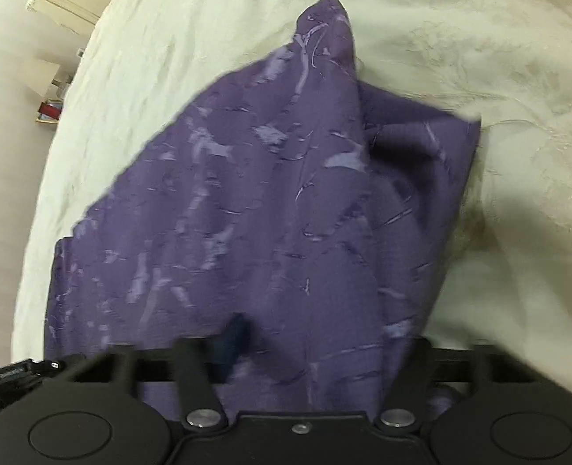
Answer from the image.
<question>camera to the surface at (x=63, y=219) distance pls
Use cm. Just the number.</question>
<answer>48.8</answer>
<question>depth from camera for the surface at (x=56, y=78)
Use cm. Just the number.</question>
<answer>126.7</answer>
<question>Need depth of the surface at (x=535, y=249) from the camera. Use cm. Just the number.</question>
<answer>10.6</answer>
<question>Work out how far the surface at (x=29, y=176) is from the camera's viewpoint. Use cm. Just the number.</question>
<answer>127.1</answer>
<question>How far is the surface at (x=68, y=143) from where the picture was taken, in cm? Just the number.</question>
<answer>67.3</answer>
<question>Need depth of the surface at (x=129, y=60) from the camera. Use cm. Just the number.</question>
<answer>53.7</answer>
